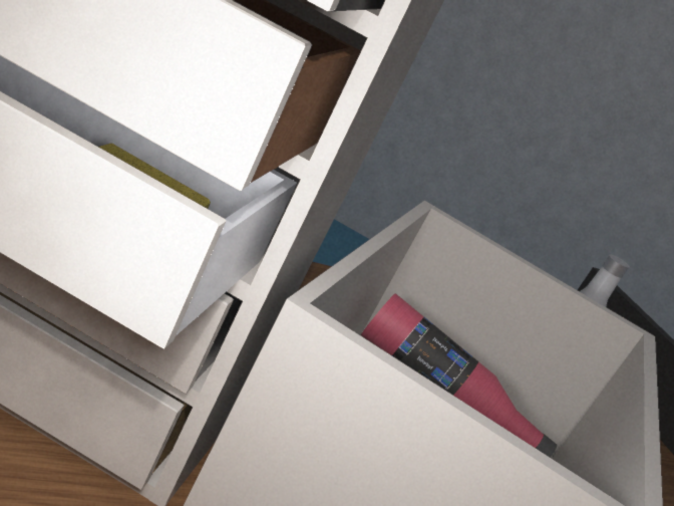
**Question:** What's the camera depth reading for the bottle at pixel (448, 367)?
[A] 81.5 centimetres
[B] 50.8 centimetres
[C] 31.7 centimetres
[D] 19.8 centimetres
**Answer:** [A]

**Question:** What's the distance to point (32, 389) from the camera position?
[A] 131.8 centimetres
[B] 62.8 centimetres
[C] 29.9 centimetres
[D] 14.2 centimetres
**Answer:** [B]

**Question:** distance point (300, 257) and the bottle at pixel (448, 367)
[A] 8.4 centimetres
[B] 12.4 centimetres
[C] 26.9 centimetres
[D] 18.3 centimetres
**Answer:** [C]

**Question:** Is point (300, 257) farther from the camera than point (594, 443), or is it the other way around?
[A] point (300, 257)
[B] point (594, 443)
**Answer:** [B]

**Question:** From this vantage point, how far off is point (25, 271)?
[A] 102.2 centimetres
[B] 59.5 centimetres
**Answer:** [B]

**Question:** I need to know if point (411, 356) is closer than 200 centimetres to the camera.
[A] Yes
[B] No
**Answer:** [A]

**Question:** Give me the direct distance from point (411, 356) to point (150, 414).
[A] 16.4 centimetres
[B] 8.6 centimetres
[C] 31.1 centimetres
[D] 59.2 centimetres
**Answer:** [C]

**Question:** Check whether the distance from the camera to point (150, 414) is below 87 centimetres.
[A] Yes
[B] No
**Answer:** [A]

